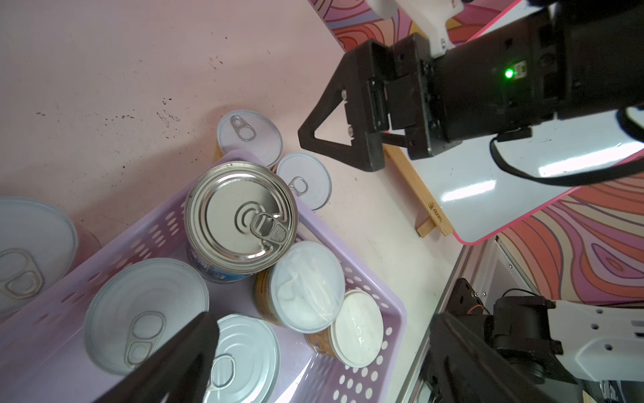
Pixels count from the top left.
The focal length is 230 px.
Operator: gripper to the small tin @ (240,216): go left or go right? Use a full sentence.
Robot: Compared with the jaws, the small tin @ (240,216) is off to the left.
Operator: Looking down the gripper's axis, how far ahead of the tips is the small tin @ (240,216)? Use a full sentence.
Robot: The gripper's remaining advance to be level with the small tin @ (240,216) is 8.9 centimetres.
